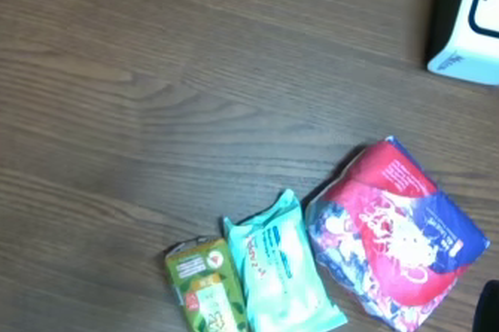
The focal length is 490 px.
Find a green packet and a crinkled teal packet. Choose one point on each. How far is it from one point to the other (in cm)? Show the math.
Green packet: pixel (204, 279), depth ≈ 41.1 cm
Crinkled teal packet: pixel (294, 313), depth ≈ 43.1 cm
Gap in the image plane ≈ 8.8 cm
Depth gap = 43.1 - 41.1 = 2.0 cm
Straight-line distance = sqrt(gap in the image plane^2 + depth gap^2) = sqrt(8.8^2 + 2.0^2) = 9.0 cm
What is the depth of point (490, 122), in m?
0.502
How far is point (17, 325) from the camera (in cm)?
43.7
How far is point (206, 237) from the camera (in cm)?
46.1
